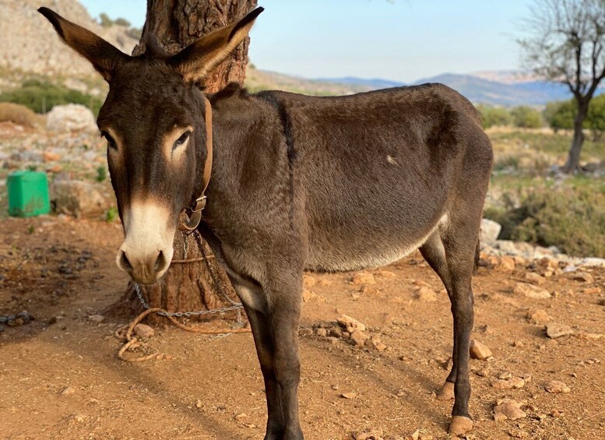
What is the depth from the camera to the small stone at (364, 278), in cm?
619.9
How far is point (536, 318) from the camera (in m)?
5.15
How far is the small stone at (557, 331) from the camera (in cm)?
478.9
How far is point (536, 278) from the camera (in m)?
6.40
